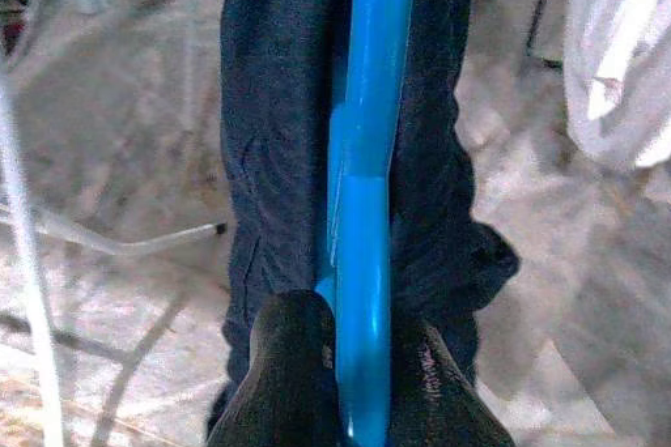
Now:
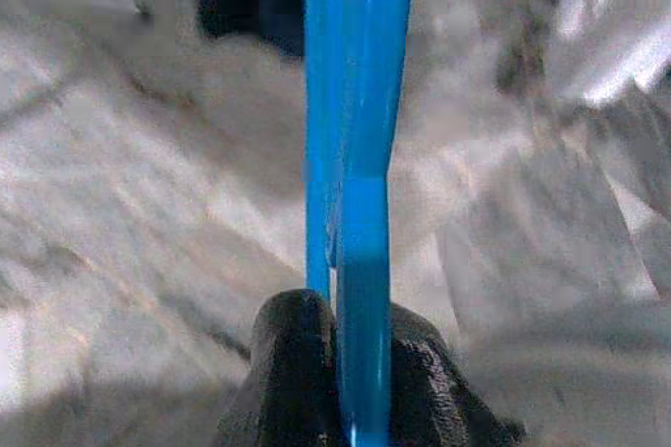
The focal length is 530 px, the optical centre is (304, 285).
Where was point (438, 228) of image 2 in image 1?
[553, 333]
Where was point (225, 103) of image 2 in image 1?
hidden
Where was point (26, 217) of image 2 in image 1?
[168, 441]
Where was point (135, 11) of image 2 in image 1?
[213, 230]
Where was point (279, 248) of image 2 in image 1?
hidden
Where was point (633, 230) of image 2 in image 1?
out of view
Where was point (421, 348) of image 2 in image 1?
on the gripper
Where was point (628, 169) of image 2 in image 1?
out of view
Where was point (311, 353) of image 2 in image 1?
on the gripper
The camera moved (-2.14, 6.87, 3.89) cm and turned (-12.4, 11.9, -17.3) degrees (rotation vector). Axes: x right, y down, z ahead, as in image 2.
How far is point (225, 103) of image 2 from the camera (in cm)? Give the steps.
Match in image 1: hidden, so can't triangulate
Depth ≈ 90.2 cm
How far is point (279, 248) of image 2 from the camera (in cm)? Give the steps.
Match in image 1: hidden, so can't triangulate
Depth ≈ 83.9 cm
